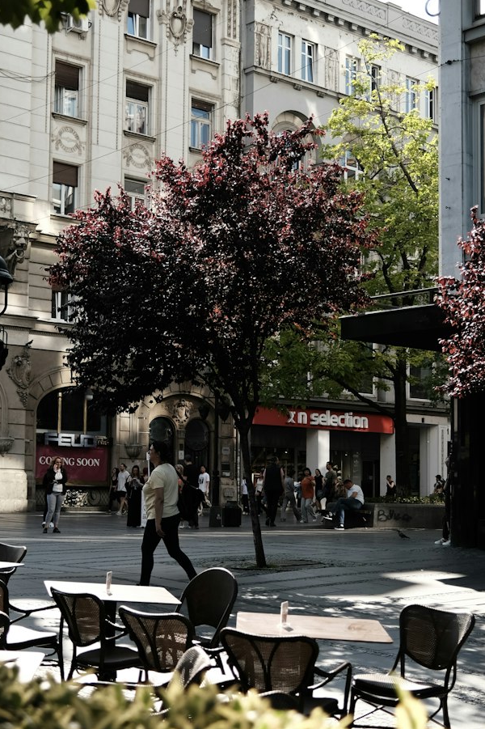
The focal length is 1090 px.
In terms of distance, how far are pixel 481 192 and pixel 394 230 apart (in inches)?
497

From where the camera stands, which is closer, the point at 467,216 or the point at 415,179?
the point at 467,216

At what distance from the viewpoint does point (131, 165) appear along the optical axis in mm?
38348

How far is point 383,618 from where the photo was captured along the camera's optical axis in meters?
12.3

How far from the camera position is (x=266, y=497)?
31820 mm

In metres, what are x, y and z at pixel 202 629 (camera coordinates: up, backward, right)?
(-2.74, -11.20, -0.41)

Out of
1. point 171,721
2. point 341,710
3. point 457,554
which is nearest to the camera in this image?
point 171,721

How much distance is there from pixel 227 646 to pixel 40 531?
20085mm

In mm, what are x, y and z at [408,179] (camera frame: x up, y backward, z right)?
(5590, -33628, 5014)

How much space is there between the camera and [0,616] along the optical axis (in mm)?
6973

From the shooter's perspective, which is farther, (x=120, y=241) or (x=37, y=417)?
(x=37, y=417)

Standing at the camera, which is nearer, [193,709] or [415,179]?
[193,709]

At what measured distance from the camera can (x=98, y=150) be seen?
1472 inches

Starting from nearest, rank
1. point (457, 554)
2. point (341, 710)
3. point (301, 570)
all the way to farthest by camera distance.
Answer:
point (341, 710) → point (301, 570) → point (457, 554)

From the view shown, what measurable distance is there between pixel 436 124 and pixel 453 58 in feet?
79.1

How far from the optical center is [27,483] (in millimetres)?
33941

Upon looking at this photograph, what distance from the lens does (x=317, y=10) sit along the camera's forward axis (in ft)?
148

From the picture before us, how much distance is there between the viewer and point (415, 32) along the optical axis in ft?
162

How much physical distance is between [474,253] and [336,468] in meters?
30.4

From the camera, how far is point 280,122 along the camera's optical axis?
142 feet

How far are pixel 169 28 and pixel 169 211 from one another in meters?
24.2

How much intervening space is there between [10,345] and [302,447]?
14.6 metres

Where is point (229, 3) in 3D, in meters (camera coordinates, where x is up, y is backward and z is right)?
(13.71, -42.27, -0.53)
